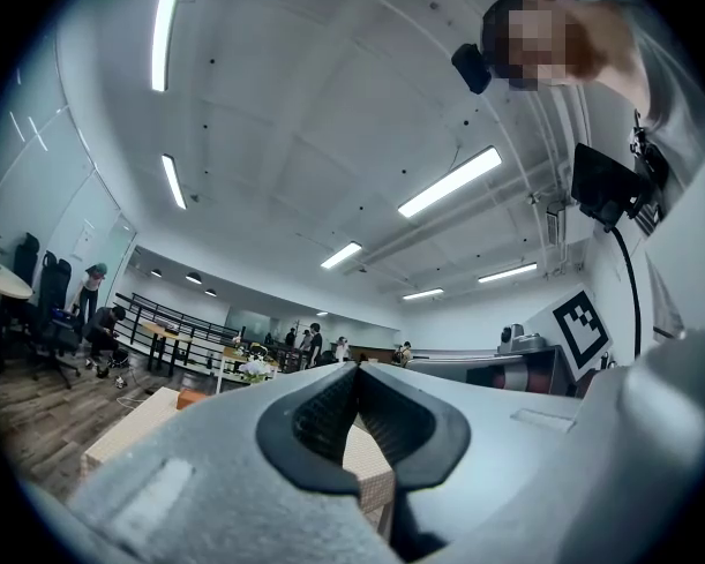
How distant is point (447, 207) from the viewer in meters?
2.639

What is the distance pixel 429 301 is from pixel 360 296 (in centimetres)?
245.7

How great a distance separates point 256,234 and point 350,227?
2501mm

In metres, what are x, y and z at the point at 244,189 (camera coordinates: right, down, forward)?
(-2.290, -1.930, 3.077)

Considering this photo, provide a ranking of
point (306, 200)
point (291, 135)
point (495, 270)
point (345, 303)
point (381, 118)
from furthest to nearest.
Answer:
point (345, 303), point (495, 270), point (306, 200), point (291, 135), point (381, 118)

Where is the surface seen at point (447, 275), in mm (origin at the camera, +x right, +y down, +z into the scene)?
(2579, -183, 4396)

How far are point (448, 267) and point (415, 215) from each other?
78.38 inches

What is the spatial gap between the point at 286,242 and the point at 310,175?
7.725 feet

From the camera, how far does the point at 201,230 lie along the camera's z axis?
3359 millimetres

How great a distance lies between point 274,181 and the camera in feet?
9.452

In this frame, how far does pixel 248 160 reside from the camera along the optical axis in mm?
2447

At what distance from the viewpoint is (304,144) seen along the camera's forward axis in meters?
2.173

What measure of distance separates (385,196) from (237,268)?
11.965ft

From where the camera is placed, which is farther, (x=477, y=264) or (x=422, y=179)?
(x=477, y=264)

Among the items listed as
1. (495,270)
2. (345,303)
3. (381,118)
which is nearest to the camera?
(381,118)

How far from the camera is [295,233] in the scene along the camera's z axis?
4.112 metres

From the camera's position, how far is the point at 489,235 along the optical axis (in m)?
2.888

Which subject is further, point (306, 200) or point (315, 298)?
point (315, 298)

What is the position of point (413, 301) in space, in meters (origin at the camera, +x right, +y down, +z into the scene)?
(2.316, 0.751, 6.372)

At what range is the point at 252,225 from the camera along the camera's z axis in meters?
4.110

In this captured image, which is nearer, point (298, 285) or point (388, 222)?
point (388, 222)

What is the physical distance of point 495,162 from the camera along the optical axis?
3.648 feet

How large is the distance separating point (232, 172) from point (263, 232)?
1.815 m
